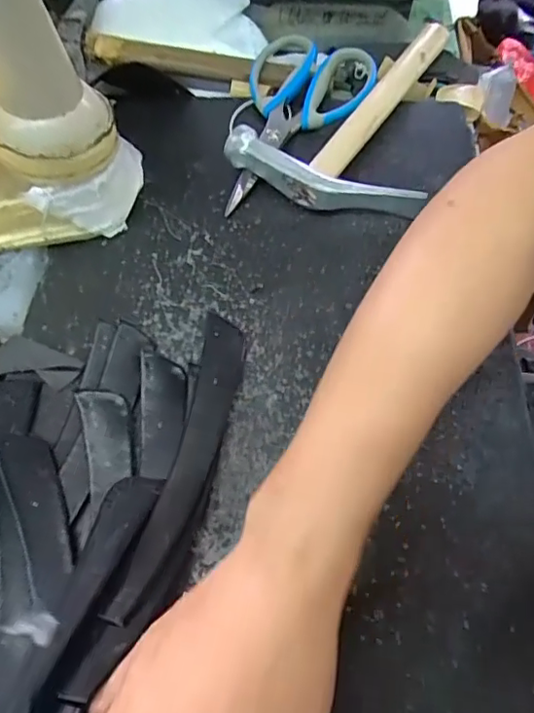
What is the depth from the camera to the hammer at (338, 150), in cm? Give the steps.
Opposite edges: (230, 196), (428, 196)
Real size parallel to the image plane ≈ 15.4 cm
Size in pixels = 428 − 230 = 198 px
Focal length ≈ 560 px
Distance = focal length × real size / size in pixels = 560 × 15.4 / 198 = 43.6 cm
